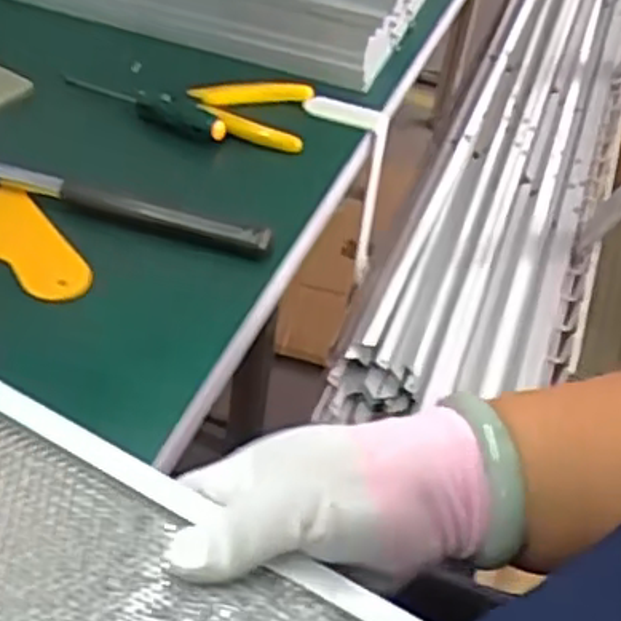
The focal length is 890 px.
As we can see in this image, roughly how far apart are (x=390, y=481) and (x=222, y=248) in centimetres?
23.6

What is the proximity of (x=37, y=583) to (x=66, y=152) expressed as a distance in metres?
0.367

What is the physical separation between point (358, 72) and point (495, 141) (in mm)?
292

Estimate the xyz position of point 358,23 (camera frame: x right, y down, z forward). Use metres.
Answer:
(0.035, -0.210, 0.647)

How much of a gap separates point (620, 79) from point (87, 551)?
963 millimetres

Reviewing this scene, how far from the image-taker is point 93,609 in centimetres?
33.5

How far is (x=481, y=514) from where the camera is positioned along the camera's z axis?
0.354 m

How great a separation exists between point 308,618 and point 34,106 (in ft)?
1.434

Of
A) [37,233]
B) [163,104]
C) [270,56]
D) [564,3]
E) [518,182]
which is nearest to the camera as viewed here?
[37,233]

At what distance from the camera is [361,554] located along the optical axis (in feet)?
1.118

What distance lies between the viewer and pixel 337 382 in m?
0.676

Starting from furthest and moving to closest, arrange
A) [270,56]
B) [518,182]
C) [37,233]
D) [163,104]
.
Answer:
[518,182]
[270,56]
[163,104]
[37,233]

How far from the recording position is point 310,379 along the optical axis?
4.692ft

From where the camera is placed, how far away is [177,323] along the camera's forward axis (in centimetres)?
55.7

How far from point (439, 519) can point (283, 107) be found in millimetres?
387

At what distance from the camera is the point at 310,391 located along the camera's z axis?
4.643 feet

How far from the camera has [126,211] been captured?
1.744 feet

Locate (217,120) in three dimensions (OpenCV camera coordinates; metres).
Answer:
(-0.063, -0.129, 0.597)

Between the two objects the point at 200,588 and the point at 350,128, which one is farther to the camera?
the point at 350,128

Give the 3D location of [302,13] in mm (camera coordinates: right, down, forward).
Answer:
(-6, -218, 649)

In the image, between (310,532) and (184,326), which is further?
(184,326)

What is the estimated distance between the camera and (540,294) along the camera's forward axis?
33.06 inches

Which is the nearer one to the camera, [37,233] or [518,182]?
[37,233]
